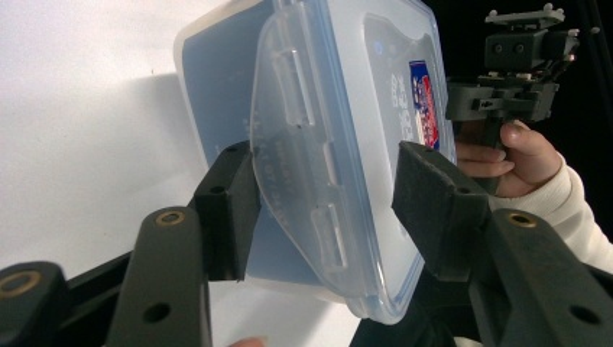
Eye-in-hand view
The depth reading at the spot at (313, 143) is 9 cm.
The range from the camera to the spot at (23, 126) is 9 cm.
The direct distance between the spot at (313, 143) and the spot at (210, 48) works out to 5 cm.
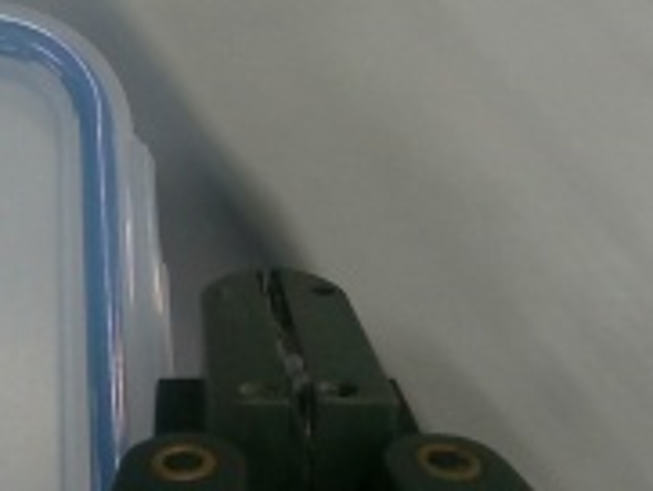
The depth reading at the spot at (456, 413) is 17 cm.
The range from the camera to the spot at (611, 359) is 18 cm.
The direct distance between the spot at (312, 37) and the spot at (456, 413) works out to 10 cm.
